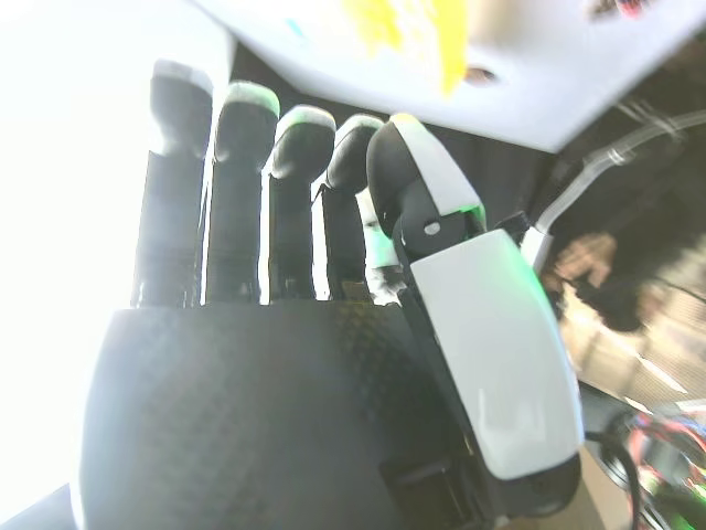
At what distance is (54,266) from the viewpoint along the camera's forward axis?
42.7cm

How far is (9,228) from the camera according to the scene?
15.03 inches

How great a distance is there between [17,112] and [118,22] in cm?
17.1

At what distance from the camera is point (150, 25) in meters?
0.461

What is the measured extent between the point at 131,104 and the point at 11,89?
13.7 cm

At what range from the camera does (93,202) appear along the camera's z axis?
45.5cm

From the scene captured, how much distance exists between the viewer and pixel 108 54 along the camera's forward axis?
1.408ft

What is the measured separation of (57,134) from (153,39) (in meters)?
0.190

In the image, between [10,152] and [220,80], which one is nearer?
[10,152]

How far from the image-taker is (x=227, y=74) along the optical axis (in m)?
0.598

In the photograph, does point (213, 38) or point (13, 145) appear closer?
point (13, 145)

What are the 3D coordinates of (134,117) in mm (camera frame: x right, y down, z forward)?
(-313, -222, 479)

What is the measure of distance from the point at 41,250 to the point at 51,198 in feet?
0.212

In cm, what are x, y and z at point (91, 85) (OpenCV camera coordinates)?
(-33.5, -23.9, 42.2)

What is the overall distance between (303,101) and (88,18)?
0.442 meters

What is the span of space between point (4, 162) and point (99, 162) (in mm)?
102

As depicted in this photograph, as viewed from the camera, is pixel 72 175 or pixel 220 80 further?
pixel 220 80

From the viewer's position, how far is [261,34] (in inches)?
21.03

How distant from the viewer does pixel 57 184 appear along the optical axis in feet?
1.362

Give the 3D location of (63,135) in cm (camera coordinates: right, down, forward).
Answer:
(-35.7, -17.1, 40.9)

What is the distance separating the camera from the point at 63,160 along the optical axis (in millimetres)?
415
